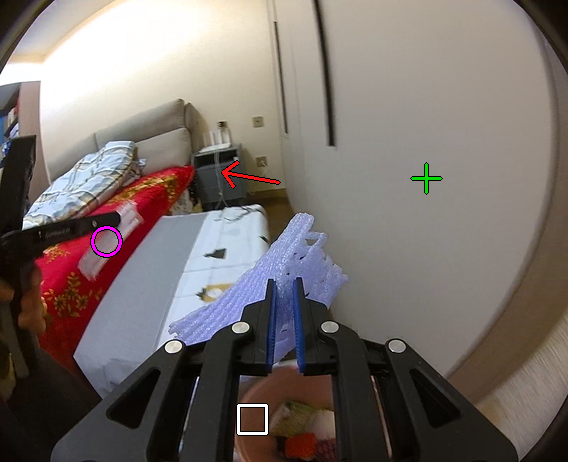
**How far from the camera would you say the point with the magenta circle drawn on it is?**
roughly 0.6 feet

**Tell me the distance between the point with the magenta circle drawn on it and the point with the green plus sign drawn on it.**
roughly 1.2 feet

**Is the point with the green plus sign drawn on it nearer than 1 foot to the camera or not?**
yep

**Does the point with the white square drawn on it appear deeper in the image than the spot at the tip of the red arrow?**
nope

